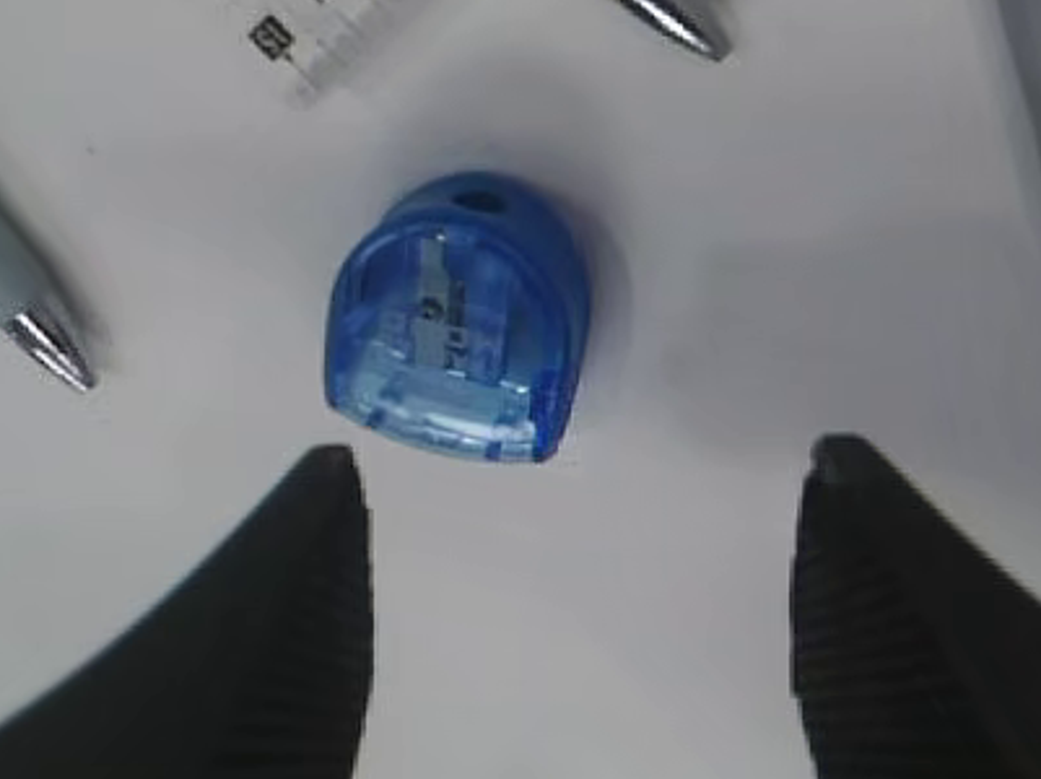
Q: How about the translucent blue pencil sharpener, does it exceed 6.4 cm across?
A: no
